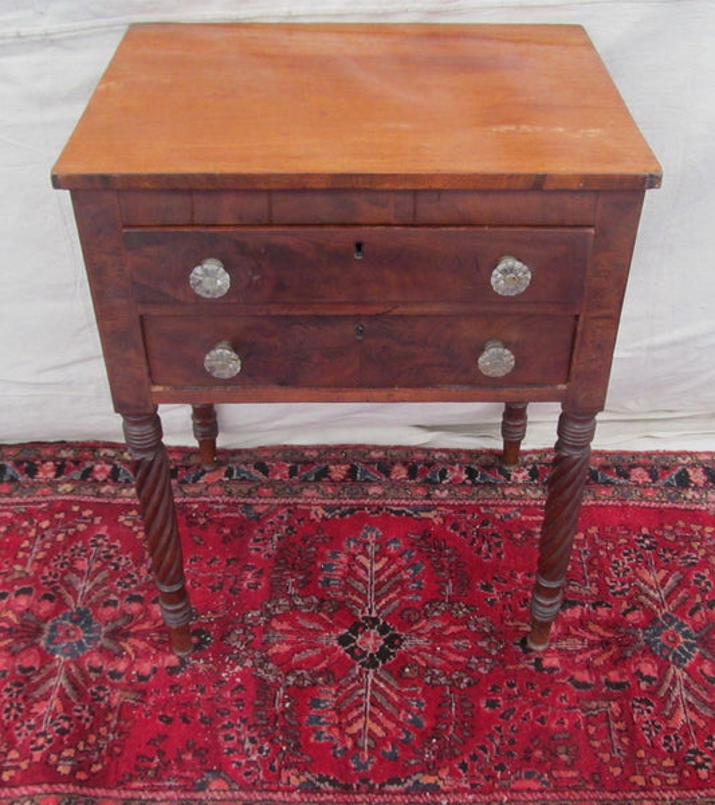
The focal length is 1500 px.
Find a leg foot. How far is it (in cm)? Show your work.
Position in the image: (158, 523)
Edge pixels: (140, 416), (183, 655)
Span in pixels = √((183 − 140)² + (655 − 416)²) = 243 px
Actual span ≈ 26.8 cm
Depth = focal length × actual span / span in pixels = 1500 × 26.8 / 243 = 165.4 cm
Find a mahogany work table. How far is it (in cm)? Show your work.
Position in the image: (358, 239)
Edge pixels: (79, 234), (632, 244)
Span in pixels = √((632 − 79)² + (244 − 234)²) = 553 px
Actual span ≈ 54.5 cm
Depth = focal length × actual span / span in pixels = 1500 × 54.5 / 553 = 147.8 cm
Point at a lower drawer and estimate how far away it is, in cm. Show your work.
Position in the image: (361, 350)
Edge pixels: (148, 350), (570, 350)
Span in pixels = 570 − 148 = 422 px
Actual span ≈ 42.7 cm
Depth = focal length × actual span / span in pixels = 1500 × 42.7 / 422 = 151.8 cm
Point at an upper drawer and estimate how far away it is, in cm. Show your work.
Position in the image: (361, 263)
Edge pixels: (132, 263), (586, 263)
Span in pixels = 586 − 132 = 454 px
Actual span ≈ 43.9 cm
Depth = focal length × actual span / span in pixels = 1500 × 43.9 / 454 = 145.0 cm
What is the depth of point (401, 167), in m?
1.40
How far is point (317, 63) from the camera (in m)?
1.59
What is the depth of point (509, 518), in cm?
199.0
